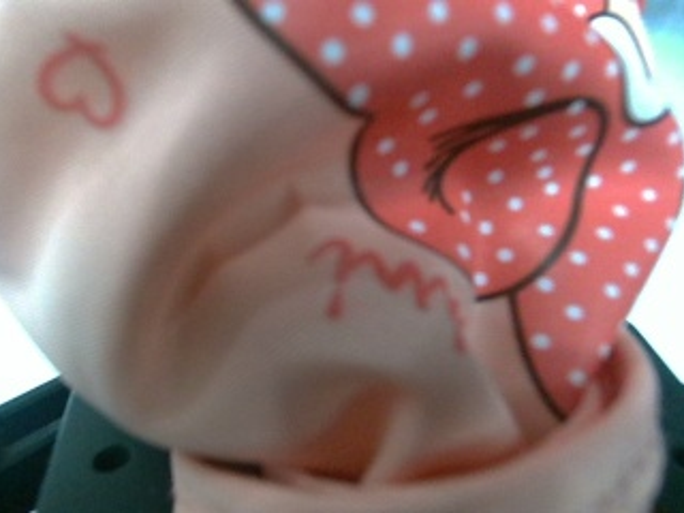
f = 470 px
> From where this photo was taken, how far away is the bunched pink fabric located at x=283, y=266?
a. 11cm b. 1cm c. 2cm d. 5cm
d.
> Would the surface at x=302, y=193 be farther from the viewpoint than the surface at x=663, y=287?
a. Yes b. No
b.
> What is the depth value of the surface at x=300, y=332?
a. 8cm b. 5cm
b.
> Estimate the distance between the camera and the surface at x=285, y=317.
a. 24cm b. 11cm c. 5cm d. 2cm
c.
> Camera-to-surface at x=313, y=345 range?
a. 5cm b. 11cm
a.
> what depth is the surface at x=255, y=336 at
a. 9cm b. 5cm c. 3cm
b.
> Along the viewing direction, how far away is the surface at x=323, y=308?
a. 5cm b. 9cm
a.
